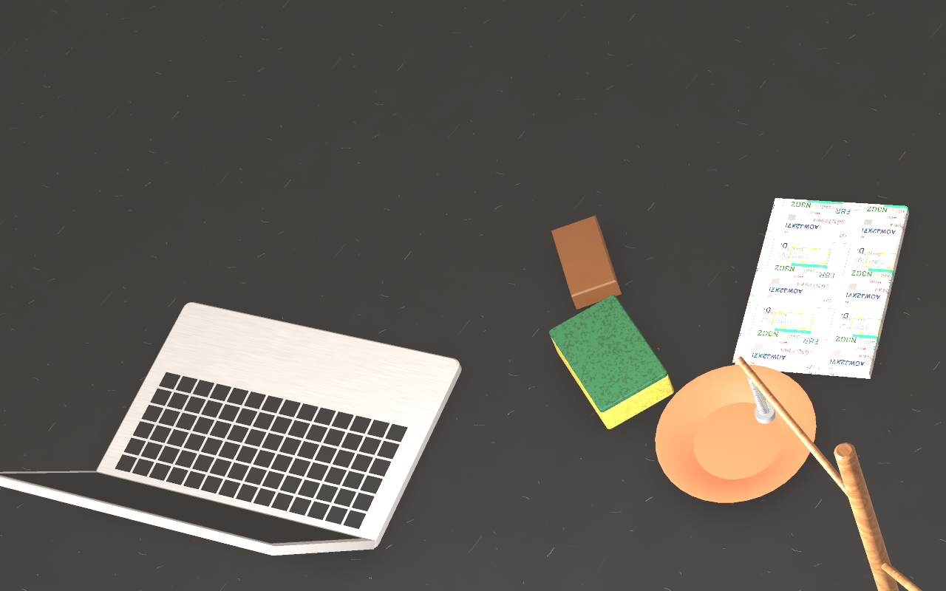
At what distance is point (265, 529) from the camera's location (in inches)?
104.58

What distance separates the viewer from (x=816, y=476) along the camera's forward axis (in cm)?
265.5

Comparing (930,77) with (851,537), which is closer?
(851,537)

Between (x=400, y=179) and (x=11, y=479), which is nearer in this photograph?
(x=11, y=479)

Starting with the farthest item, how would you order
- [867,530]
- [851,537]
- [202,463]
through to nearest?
[202,463], [851,537], [867,530]

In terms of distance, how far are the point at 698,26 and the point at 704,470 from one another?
0.518 meters

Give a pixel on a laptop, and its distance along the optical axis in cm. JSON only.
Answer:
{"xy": [264, 436], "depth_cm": 282.6}

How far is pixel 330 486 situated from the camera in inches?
109.11

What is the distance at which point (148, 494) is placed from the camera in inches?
108.18

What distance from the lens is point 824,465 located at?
7.267 feet

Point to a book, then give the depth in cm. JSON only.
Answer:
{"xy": [822, 287], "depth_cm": 275.7}

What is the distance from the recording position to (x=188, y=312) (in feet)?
9.634

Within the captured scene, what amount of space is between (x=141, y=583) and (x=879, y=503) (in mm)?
678

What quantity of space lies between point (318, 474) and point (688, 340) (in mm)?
359

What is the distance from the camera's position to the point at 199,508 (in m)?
2.714

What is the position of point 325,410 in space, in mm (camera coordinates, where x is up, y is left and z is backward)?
(-107, 137, -2823)

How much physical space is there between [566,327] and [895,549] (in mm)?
380

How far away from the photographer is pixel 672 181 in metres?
2.887

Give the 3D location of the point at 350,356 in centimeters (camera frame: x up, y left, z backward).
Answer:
(-5.7, 11.5, -285.3)
